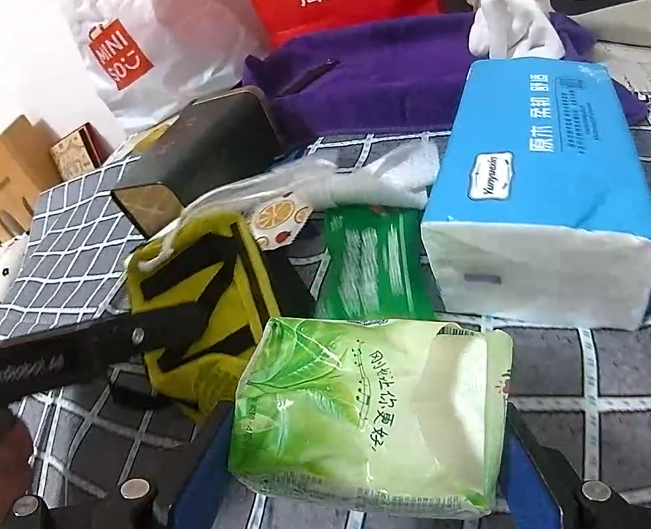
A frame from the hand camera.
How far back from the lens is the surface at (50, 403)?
23.8 cm.

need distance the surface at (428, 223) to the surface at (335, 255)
8.7 cm.

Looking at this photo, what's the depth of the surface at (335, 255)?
22.1 cm.

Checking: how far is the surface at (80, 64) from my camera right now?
68.7 cm.

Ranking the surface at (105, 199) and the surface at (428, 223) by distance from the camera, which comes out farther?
The surface at (105, 199).

